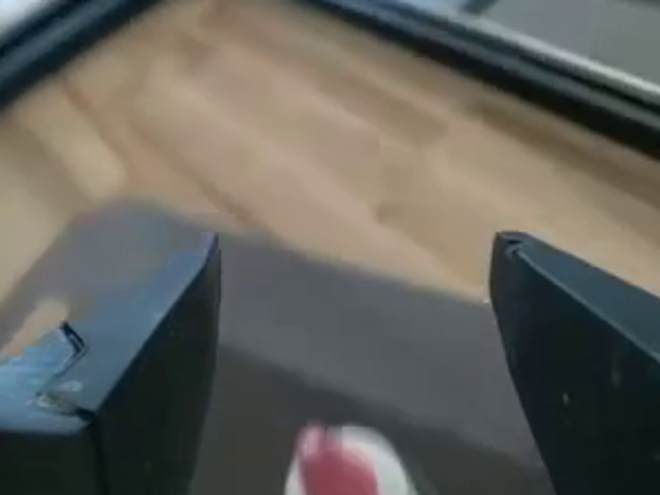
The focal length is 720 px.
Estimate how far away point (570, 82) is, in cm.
34.6
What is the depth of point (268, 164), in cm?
38.7
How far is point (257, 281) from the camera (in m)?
0.331
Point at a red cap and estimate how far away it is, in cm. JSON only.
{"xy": [341, 480], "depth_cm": 14.8}
